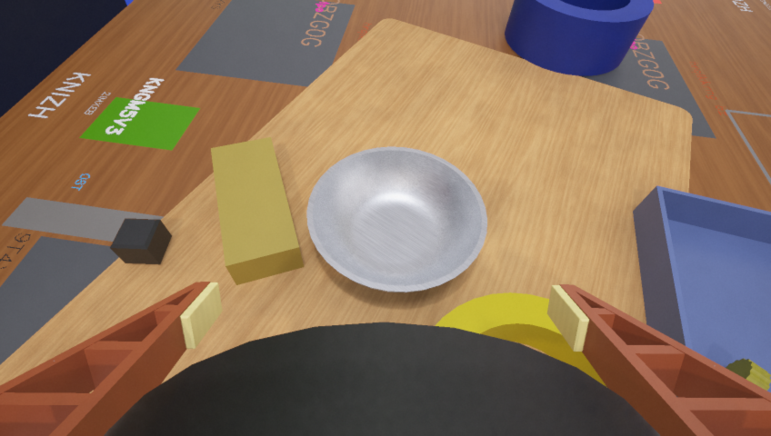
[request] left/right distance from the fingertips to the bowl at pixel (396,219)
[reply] 7 mm to the right
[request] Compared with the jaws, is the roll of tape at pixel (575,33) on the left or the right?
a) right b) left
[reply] a) right
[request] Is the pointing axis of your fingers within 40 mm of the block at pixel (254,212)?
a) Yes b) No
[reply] b) No
